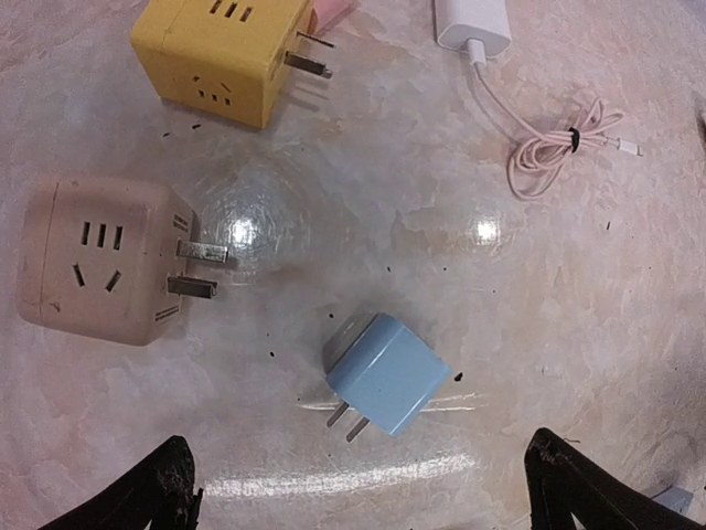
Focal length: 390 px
### For alignment with the yellow cube adapter at pixel x=214, y=55, would you move the gripper left or right? Reply in plain English.
Aligning the TCP with the yellow cube adapter at pixel x=214, y=55 requires a shift to the left.

### how far left right up down to get on the beige cube adapter at pixel x=108, y=248
I need it in centimetres. Reply in plain English.
Aligning the claw with the beige cube adapter at pixel x=108, y=248 in the gripper's own frame takes 8.2 centimetres left and 4.3 centimetres up.

### How far away from the viewer does the beige cube adapter at pixel x=108, y=248 sit, in centimetres? Reply in plain English.
Looking through the camera, the beige cube adapter at pixel x=108, y=248 is about 11.1 centimetres away.

### How much approach distance remains between the fingertips and the yellow cube adapter at pixel x=214, y=55, in centimetres? Reply in plain English.
In the pointing direction, the distance still to close between the jaws and the yellow cube adapter at pixel x=214, y=55 is 7.8 centimetres.

